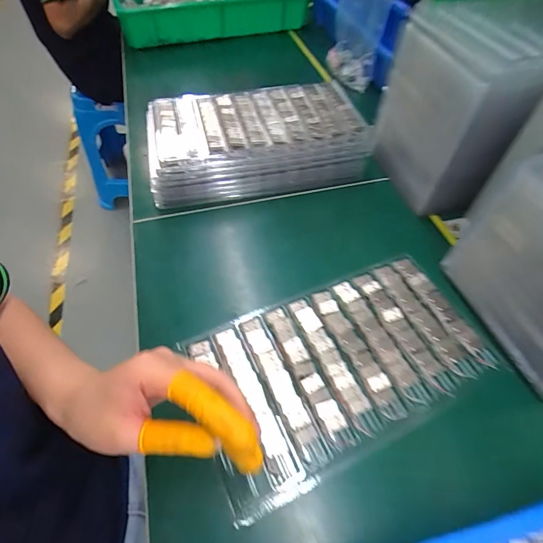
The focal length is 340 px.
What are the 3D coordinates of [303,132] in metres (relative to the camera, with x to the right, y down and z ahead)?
(0.044, -0.193, 0.477)

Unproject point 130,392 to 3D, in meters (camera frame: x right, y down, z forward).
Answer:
(-0.089, 0.076, 0.216)

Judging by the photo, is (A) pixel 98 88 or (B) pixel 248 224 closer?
(B) pixel 248 224

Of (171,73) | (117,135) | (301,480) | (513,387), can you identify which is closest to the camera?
(301,480)

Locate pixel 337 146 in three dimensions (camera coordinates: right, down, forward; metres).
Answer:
(0.090, -0.171, 0.471)

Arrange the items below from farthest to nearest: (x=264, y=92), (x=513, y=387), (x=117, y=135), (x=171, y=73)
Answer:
1. (x=117, y=135)
2. (x=171, y=73)
3. (x=264, y=92)
4. (x=513, y=387)

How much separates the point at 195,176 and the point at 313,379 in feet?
0.96

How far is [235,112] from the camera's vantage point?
0.51 metres

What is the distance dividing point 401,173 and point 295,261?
216 mm

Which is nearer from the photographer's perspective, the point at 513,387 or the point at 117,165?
the point at 513,387

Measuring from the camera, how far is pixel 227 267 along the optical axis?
1.390 ft

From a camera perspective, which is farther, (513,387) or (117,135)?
(117,135)

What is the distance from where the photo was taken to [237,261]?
0.43 m

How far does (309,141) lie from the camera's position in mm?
464

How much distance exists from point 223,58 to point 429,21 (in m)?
0.58

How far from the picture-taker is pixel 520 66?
1.037ft

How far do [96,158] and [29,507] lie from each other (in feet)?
4.70

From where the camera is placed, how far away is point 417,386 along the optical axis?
1.068 feet

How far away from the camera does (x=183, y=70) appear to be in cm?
77.1

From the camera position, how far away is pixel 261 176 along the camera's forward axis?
1.551 ft

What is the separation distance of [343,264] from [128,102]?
56.9cm

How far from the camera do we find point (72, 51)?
1144 millimetres

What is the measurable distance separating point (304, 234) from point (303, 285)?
7.8cm
